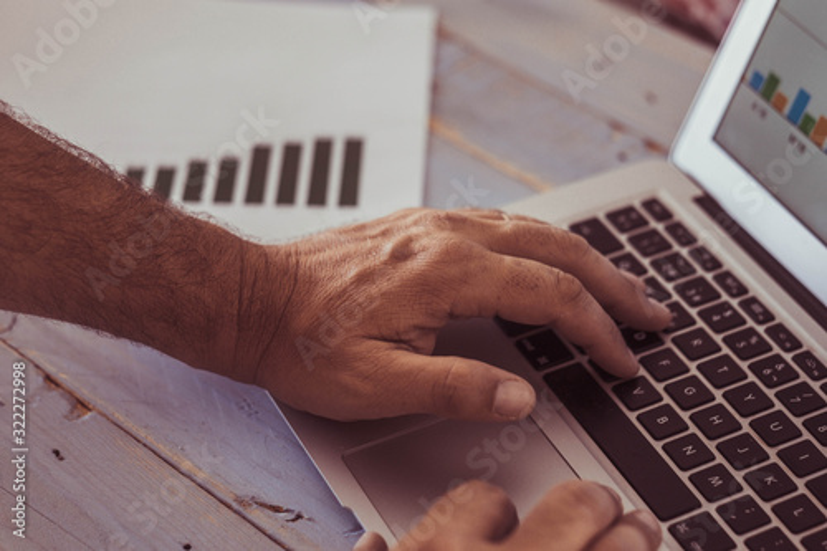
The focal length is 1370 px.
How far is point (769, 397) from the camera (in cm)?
55.0
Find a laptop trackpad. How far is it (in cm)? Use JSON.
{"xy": [454, 464], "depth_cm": 53.9}
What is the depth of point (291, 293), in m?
0.561
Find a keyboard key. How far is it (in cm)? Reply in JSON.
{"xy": [622, 444], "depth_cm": 53.9}
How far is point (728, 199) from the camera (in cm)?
62.2
